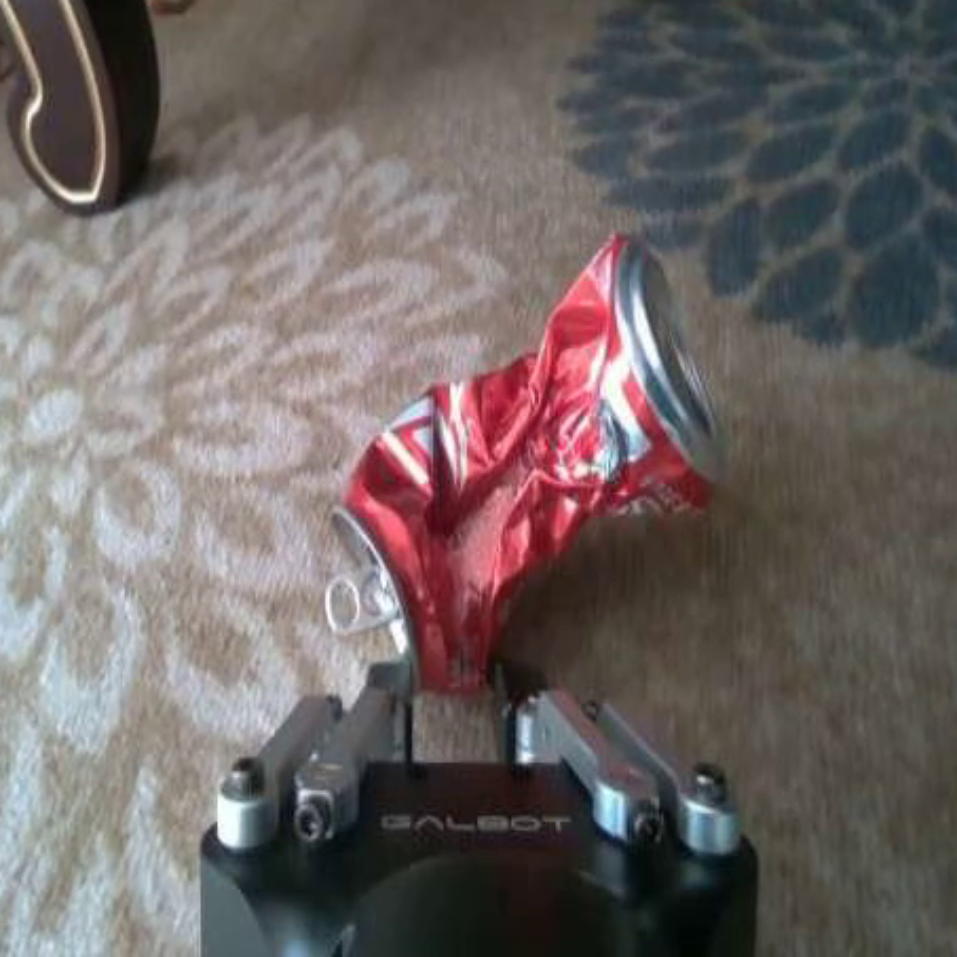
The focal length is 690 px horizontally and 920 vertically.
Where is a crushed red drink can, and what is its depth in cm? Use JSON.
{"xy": [527, 493], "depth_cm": 17.9}
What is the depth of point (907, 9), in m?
0.397
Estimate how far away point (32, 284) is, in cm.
40.1
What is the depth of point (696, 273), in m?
0.309
